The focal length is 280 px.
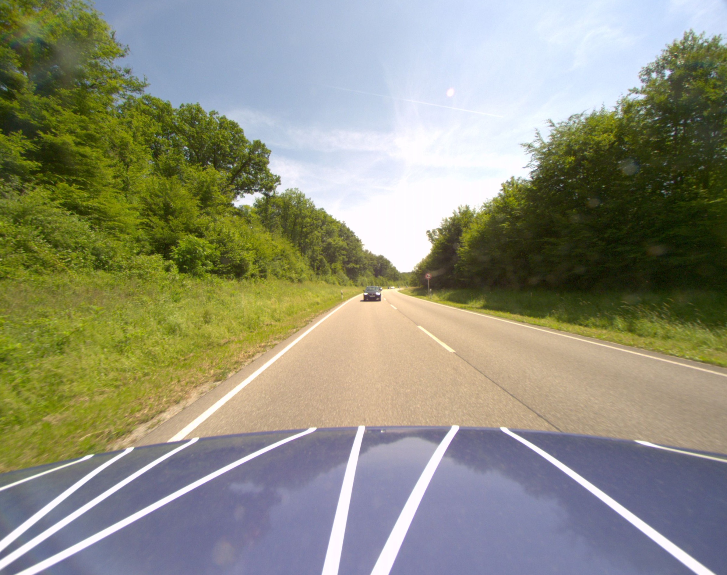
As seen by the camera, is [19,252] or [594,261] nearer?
[19,252]

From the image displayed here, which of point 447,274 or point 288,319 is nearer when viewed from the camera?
point 288,319

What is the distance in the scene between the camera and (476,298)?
25.4 metres

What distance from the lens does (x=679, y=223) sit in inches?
450

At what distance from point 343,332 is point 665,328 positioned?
33.0 ft

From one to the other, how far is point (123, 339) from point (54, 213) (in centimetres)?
559

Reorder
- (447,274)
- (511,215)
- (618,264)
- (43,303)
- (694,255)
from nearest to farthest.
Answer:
1. (43,303)
2. (694,255)
3. (618,264)
4. (511,215)
5. (447,274)

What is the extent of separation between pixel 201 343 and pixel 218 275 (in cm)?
1259

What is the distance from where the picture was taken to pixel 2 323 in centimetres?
586

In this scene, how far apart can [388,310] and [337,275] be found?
60.4 metres

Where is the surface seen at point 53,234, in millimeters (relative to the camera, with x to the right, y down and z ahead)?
(-10537, -1776, 9370)

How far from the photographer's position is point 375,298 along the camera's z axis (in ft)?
94.5

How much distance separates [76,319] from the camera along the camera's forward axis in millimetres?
6512

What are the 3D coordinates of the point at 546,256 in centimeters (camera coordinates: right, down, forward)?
(1228, -206, 1873)

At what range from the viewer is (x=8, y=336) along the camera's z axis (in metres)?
5.24

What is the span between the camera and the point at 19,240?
8.13m

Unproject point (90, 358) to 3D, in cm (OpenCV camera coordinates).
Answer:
(-526, 137, 531)

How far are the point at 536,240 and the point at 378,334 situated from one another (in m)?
17.5

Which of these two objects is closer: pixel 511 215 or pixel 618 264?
pixel 618 264

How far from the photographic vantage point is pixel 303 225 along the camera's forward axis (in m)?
59.0

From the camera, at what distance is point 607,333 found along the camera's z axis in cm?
942

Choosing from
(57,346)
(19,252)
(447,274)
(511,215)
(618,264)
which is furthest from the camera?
(447,274)

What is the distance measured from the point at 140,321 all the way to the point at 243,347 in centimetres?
307
